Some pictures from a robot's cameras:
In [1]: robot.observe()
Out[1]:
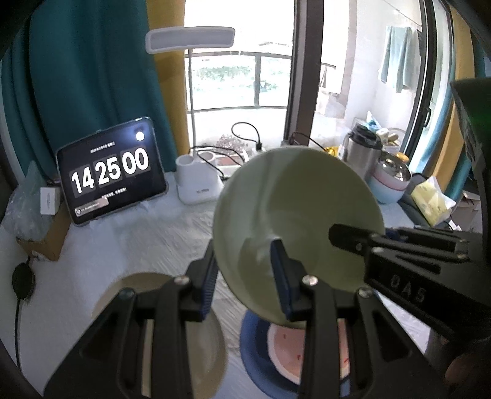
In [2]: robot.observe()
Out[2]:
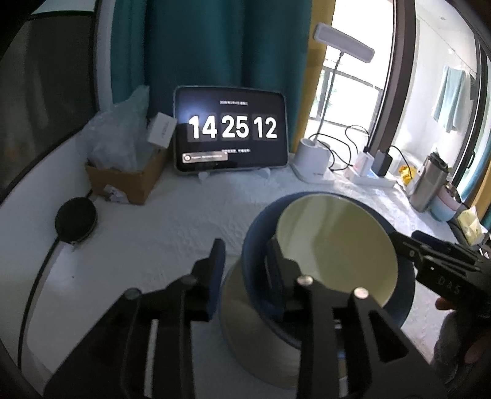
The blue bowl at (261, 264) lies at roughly fourteen centimetres from the camera.
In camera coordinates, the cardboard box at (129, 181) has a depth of twenty-five centimetres.
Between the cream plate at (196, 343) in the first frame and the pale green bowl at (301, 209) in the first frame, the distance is twenty-one centimetres.
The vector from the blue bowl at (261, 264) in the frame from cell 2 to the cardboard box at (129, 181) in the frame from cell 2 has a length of twenty-four centimetres.
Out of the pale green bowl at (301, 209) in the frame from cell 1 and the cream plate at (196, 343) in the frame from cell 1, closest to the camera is the pale green bowl.
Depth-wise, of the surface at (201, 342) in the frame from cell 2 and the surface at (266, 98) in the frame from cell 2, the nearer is the surface at (201, 342) in the frame from cell 2.
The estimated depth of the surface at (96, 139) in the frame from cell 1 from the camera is thirty centimetres.
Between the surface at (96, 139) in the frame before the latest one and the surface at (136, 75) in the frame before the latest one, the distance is sixteen centimetres.
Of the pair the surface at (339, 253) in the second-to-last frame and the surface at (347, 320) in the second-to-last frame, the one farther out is the surface at (339, 253) in the second-to-last frame.
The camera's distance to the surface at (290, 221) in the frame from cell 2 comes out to sixteen centimetres.
